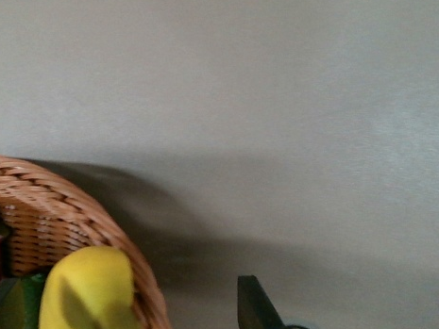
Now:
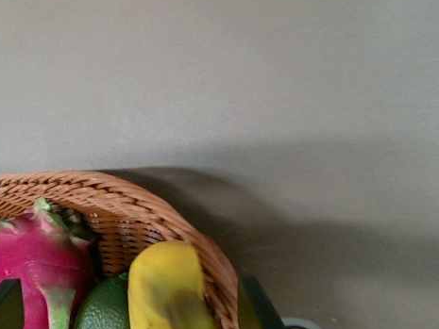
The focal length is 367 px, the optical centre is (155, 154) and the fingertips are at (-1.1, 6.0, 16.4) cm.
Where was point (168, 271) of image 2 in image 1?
[98, 281]
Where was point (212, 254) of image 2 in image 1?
[141, 263]
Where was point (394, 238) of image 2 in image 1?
[311, 261]
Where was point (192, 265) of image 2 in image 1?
[124, 275]
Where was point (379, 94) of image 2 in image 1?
[315, 125]
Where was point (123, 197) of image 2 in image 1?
[50, 192]
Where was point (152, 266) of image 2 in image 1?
[80, 273]
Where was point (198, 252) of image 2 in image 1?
[129, 261]
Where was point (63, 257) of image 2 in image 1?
out of view
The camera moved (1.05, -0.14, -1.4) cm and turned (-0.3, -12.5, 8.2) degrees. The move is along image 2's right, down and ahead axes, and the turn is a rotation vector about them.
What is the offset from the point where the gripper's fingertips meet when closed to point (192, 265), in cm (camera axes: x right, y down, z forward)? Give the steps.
Match in image 1: (124, 275)
Lens distortion: small
Corrected for the turn = (124, 275) rotated by (0.3, 12.5, -8.2) degrees = (222, 272)
Disparity in x = 222 - 192 = 30 px
Pixels from centre = 222 - 155 = 67 px
Depth = (focal length * move right - pixels from centre * move ahead) / disparity = (367 * 1.05 - 67 * (-1.4)) / 30 = (385.35 - (-93.8)) / 30 = 479.15 / 30 = 16.0 cm
Right of the camera = (x - centre x) * depth / focal length = (192 - 155) * 16.0 / 367 = 1.6 cm
Down from the camera = (y - centre y) * depth / focal length = (265 - 154) * 16.0 / 367 = 4.8 cm
Offset = (right, down, depth) - fingertips = (1.6, 4.8, 16.0) - (-1.1, 6.0, 16.4) = (2.7, -1.2, -0.4) cm
Would the fingertips close on that exact spot? maybe
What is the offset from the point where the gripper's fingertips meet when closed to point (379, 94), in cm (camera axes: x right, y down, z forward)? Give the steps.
Match in image 1: (315, 125)
Lens distortion: small
Corrected for the turn = (315, 125) rotated by (0.3, 12.5, -8.2) degrees = (415, 87)
Disparity in x = 415 - 379 = 36 px
Pixels from centre = 415 - 155 = 260 px
Depth = (focal length * move right - pixels from centre * move ahead) / disparity = (367 * 1.05 - 260 * (-1.4)) / 36 = (385.35 - (-364)) / 36 = 749.35 / 36 = 20.8 cm
Right of the camera = (x - centre x) * depth / focal length = (379 - 155) * 20.8 / 367 = 12.7 cm
Down from the camera = (y - centre y) * depth / focal length = (94 - 154) * 20.8 / 367 = -3.4 cm
Offset = (right, down, depth) - fingertips = (12.7, -3.4, 20.8) - (-1.1, 6.0, 16.4) = (13.8, -9.4, 4.4) cm
Would the fingertips close on that exact spot? no
